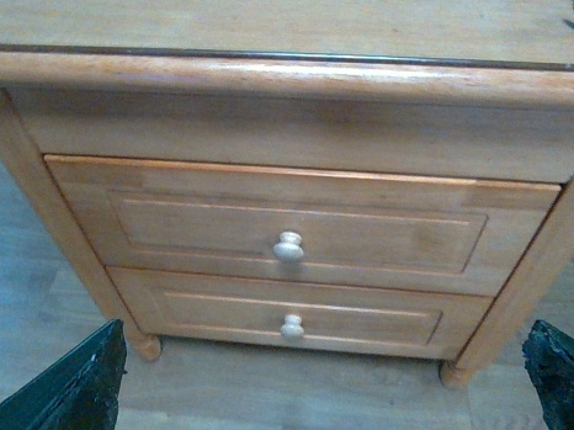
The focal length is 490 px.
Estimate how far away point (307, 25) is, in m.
0.286
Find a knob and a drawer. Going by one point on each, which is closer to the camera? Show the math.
Knob: pixel (287, 249), depth ≈ 38.2 cm
Drawer: pixel (207, 307), depth ≈ 51.4 cm
Comparison: 38.2 < 51.4
Closer to the camera: knob
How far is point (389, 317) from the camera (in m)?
0.487
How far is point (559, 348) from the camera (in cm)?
9.0
